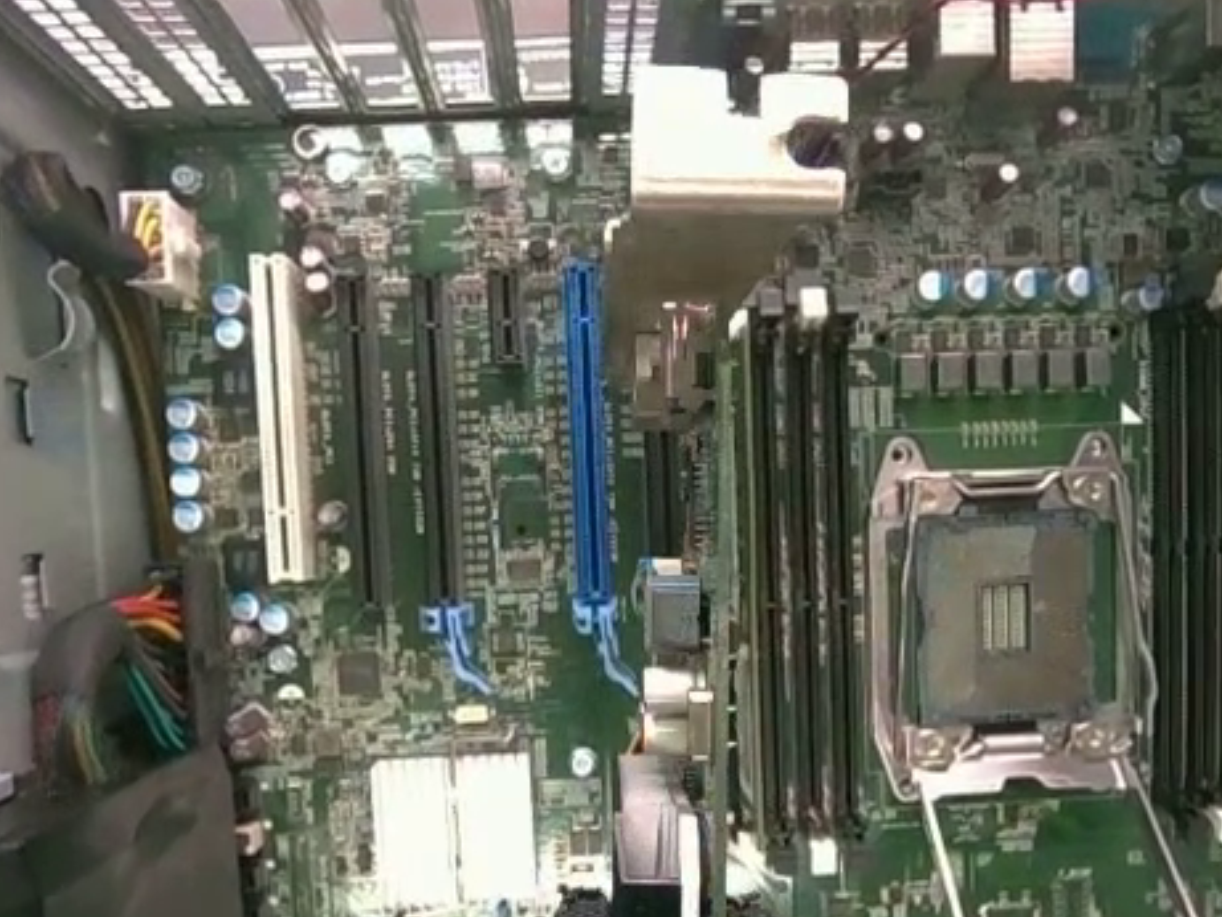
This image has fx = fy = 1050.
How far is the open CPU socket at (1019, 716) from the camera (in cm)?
29.9
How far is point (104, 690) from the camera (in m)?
0.230
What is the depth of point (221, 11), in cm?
22.2
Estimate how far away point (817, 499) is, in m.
0.291
